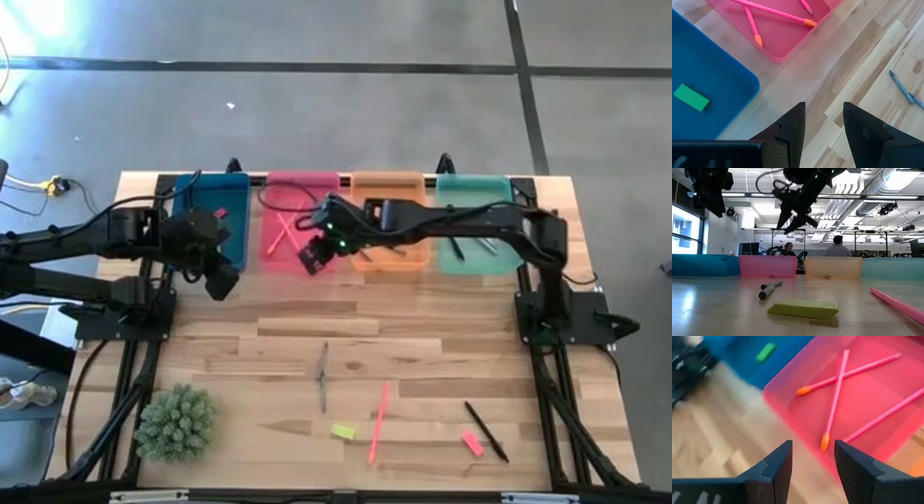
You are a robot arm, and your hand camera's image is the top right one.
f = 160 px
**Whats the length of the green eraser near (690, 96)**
roughly 4.8 cm

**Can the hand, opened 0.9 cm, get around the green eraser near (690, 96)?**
no

